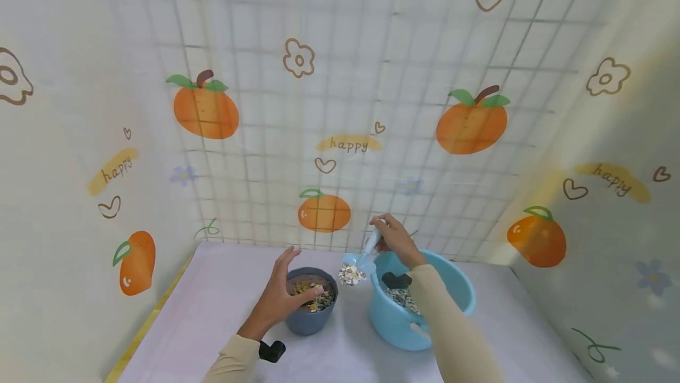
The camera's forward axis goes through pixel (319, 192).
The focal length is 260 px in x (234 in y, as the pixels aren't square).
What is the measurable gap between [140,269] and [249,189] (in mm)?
332

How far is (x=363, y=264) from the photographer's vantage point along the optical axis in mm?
562

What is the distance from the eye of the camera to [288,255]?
0.541 meters

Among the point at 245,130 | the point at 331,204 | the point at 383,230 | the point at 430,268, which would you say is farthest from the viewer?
the point at 331,204

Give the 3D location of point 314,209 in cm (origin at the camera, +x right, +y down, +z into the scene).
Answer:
(-1.6, 5.6, 77.3)

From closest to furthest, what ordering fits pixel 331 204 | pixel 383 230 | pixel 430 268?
pixel 430 268 < pixel 383 230 < pixel 331 204

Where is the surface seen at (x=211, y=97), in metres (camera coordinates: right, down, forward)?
(-0.250, -0.241, 0.607)

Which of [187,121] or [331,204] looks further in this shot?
[331,204]

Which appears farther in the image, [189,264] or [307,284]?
[189,264]

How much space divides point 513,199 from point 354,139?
472 mm

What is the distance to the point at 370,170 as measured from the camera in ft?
2.235

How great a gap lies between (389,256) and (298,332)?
28.6 centimetres

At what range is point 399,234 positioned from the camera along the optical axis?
54.6 cm

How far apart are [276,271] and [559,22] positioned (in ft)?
2.415

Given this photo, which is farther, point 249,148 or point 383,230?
point 249,148

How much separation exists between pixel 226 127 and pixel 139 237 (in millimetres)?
349

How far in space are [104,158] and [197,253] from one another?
0.407 metres

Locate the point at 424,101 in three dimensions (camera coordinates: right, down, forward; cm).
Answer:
(22.4, -21.7, 56.5)

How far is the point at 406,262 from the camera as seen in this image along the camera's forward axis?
0.518 m

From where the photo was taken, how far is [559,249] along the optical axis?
0.675 m

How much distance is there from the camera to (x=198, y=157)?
0.700 meters

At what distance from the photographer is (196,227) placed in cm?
83.6

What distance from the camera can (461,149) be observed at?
62.6cm
